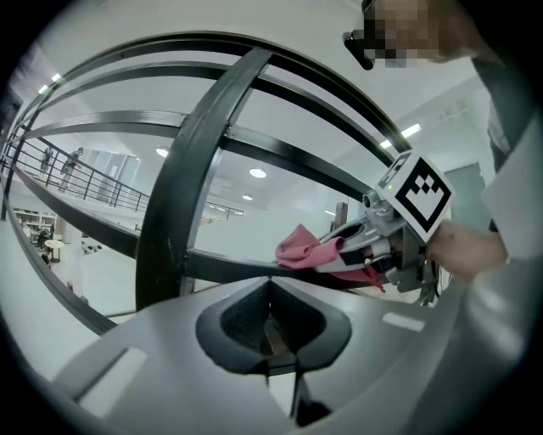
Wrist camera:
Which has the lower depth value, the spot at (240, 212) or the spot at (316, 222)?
The spot at (316, 222)
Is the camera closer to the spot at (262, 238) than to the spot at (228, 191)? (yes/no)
Yes
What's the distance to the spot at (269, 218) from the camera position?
1.49m
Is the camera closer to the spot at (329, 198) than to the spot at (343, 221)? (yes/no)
No
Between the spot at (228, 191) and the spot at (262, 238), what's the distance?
4.98m
